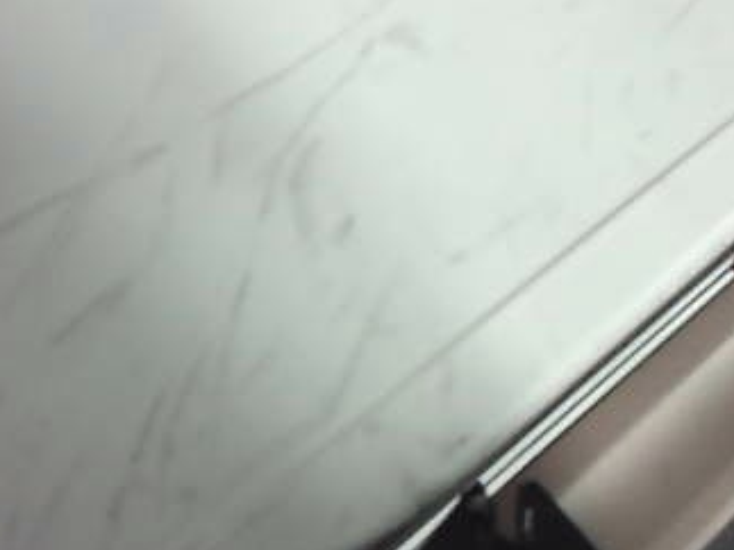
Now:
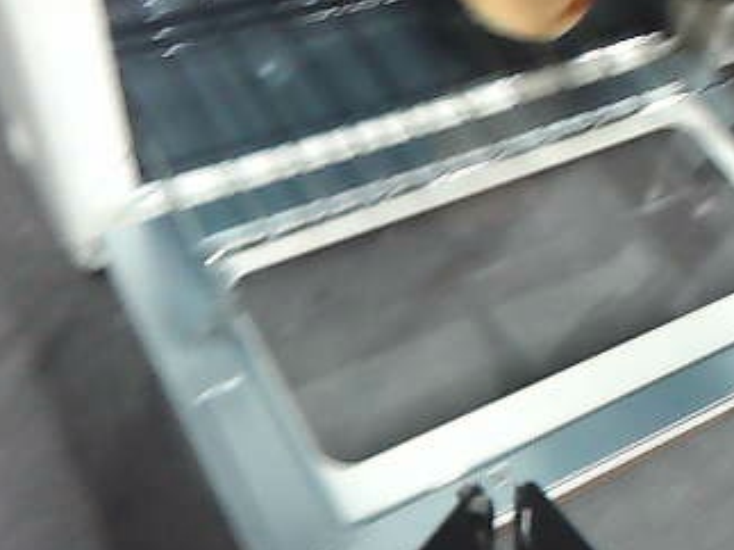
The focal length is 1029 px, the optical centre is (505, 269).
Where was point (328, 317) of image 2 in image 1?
out of view
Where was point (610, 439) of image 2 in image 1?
out of view
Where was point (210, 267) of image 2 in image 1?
out of view
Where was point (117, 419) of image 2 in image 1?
out of view
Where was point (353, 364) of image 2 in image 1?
out of view
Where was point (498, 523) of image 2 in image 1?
on the gripper
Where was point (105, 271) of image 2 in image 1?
out of view
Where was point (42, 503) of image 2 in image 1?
out of view
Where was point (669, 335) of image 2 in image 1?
out of view
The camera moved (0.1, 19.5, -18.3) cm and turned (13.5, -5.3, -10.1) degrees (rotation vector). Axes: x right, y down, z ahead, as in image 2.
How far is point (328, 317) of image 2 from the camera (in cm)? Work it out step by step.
In image 1: out of view, so can't triangulate
Depth: about 42.1 cm
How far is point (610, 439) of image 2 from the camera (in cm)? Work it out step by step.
In image 1: out of view, so can't triangulate
Depth: about 36.4 cm
